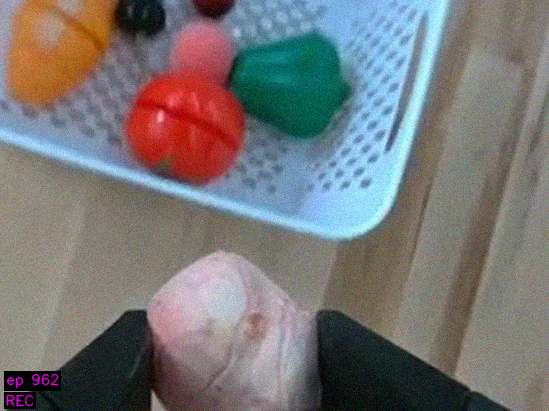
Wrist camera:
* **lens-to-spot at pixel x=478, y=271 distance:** 371 millimetres
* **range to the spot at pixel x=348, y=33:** 341 millimetres
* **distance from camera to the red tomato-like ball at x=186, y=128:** 267 millimetres
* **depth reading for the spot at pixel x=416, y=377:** 81 millimetres
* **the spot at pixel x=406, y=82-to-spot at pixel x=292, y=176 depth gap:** 57 millimetres
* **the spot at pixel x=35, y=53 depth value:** 272 millimetres
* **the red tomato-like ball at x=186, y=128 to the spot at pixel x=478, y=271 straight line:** 197 millimetres
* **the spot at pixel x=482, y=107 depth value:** 375 millimetres
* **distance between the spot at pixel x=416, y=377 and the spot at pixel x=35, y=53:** 245 millimetres
